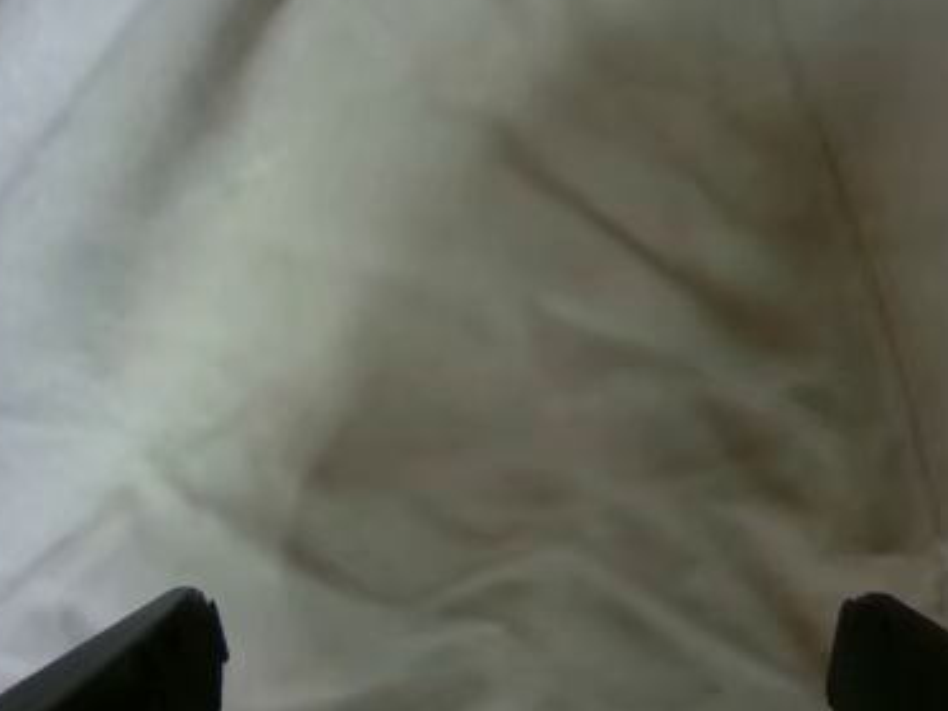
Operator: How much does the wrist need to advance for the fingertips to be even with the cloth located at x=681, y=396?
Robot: 4.9 cm
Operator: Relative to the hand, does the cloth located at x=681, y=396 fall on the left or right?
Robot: right
